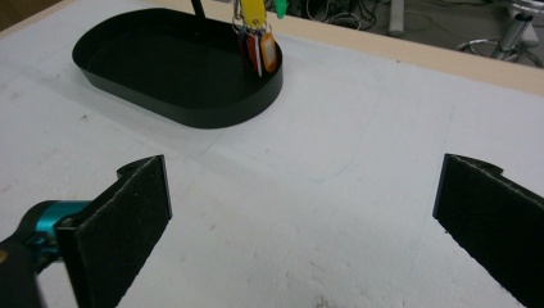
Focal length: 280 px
1. So how far away from us is the black oval tray at [159, 107] in this picture? (Unit: mm)
300 millimeters.
